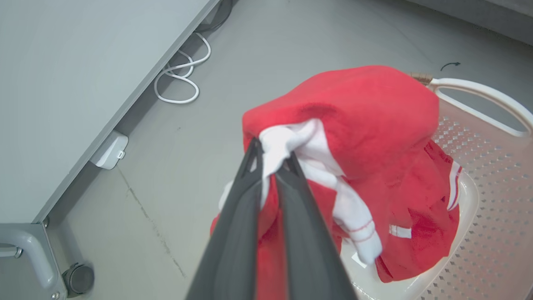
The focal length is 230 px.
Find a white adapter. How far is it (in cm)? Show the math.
Pixel: (110, 151)
Opposite edges: (99, 167), (124, 135)
Apparent size = sqrt((124 - 99)^2 + (167 - 135)^2) = 41 px
Real size ≈ 9.5 cm
Distance from the camera = focal length * real size / apparent size = 230 * 9.5 / 41 = 53.3 cm
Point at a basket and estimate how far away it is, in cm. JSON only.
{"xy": [504, 198], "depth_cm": 26.7}
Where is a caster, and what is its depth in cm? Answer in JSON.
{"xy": [78, 278], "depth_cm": 45.6}
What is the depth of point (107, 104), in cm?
49.7
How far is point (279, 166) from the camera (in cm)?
8.0
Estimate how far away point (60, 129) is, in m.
0.45
